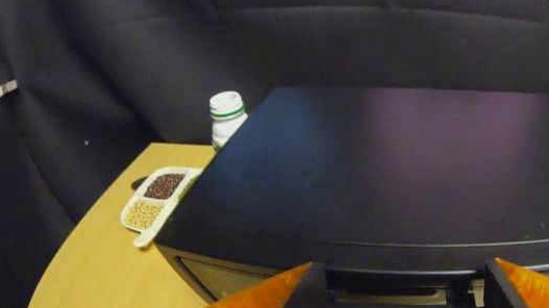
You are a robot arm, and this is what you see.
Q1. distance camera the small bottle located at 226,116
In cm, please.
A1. 38.5 centimetres

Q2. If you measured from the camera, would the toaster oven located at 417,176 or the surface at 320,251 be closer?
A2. The surface at 320,251

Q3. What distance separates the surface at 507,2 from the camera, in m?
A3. 0.442 metres

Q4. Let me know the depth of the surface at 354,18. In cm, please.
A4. 53.7 centimetres

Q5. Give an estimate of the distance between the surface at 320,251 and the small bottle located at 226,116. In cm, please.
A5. 25.6 centimetres

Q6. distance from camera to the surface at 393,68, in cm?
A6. 57.8 centimetres

